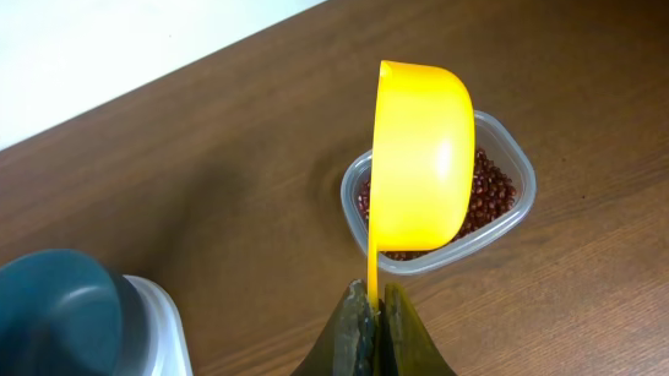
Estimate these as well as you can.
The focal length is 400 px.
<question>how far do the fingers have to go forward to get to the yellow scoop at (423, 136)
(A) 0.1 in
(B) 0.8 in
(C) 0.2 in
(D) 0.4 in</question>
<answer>B</answer>
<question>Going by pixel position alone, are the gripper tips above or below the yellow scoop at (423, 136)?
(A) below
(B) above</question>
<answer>A</answer>
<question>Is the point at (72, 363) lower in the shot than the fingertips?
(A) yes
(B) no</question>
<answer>A</answer>
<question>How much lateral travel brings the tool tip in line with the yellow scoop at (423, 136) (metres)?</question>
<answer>right: 0.011 m</answer>
